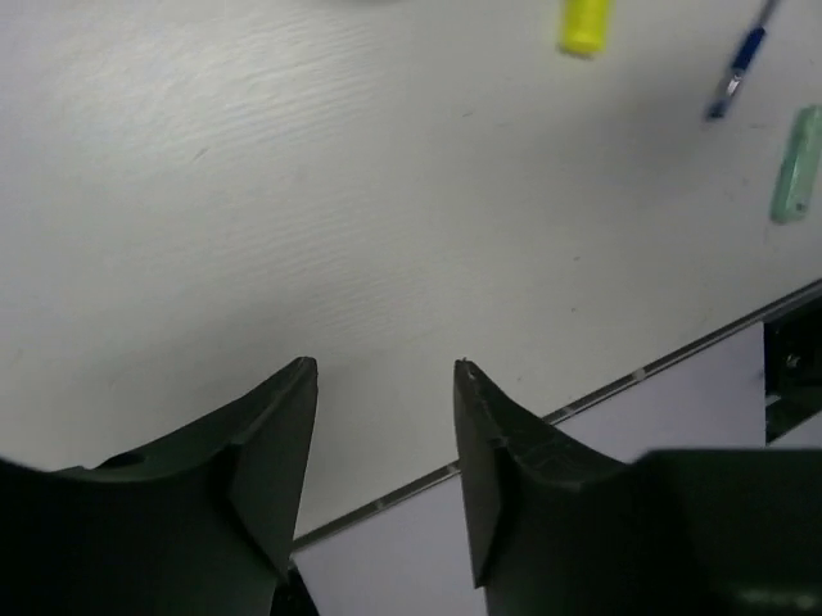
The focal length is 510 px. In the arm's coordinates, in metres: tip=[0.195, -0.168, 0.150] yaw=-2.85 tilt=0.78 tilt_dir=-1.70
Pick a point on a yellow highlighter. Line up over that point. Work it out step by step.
Yellow highlighter: pixel (583, 32)
Going straight down, the gripper lands at: (299, 299)
Gap right in the image ≈ 0.164 m
Gap up in the image ≈ 0.149 m
Image right, in the arm's axes = (cos(yaw), sin(yaw)) = (cos(-2.85), sin(-2.85)) = (-0.958, -0.287)
Image up, in the arm's axes = (-sin(yaw), cos(yaw)) = (0.287, -0.958)
Move = gap right * image right + gap up * image up = 0.164 * (-0.958, -0.287) + 0.149 * (0.287, -0.958) = (-0.114, -0.190) m
New position = tip + move = (0.195, -0.168) + (-0.114, -0.190) = (0.081, -0.358) m
Distance to move = sqrt((-0.114)^2 + (-0.190)^2) = 0.222 m
Lined up before moving (within 0.02 m)? 0.222 >= 0.02, so no
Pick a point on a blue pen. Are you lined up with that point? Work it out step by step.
Blue pen: pixel (728, 86)
Going straight down, the gripper lands at: (299, 299)
Gap right in the image ≈ 0.296 m
Gap up in the image ≈ 0.134 m
Image right, in the arm's axes = (cos(yaw), sin(yaw)) = (cos(-2.85), sin(-2.85)) = (-0.958, -0.287)
Image up, in the arm's axes = (-sin(yaw), cos(yaw)) = (0.287, -0.958)
Move = gap right * image right + gap up * image up = 0.296 * (-0.958, -0.287) + 0.134 * (0.287, -0.958) = (-0.245, -0.213) m
New position = tip + move = (0.195, -0.168) + (-0.245, -0.213) = (-0.050, -0.381) m
Distance to move = sqrt((-0.245)^2 + (-0.213)^2) = 0.325 m
Lined up (within 0.02 m)? 0.325 >= 0.02, so no
